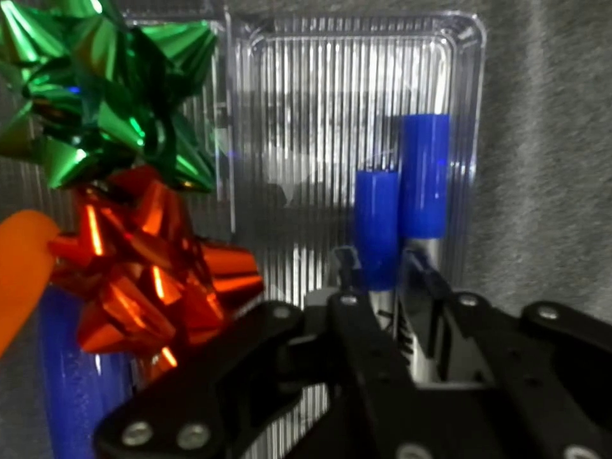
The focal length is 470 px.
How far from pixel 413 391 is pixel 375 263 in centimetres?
8.9

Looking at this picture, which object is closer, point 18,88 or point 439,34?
point 18,88

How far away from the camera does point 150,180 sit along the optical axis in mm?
127

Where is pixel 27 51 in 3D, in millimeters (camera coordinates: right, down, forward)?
(-66, -42, 110)

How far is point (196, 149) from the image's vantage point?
0.129m

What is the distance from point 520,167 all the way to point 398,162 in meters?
0.048

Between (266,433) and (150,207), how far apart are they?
122 millimetres

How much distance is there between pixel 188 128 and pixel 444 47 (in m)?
0.103

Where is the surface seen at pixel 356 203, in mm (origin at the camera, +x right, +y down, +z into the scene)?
(19, -10, 173)

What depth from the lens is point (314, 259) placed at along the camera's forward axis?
190mm

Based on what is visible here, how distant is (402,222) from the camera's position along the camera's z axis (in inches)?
6.77

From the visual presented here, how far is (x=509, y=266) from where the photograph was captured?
192 mm

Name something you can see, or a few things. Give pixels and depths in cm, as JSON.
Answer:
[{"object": "blue-capped marker", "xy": [377, 222], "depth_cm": 17.0}]

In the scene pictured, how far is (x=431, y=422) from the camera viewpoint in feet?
0.249

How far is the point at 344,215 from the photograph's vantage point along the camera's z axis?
0.186 metres

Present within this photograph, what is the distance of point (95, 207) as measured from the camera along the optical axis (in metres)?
0.120

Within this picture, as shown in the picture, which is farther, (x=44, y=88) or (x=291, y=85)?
(x=291, y=85)

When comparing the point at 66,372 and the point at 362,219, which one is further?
the point at 362,219
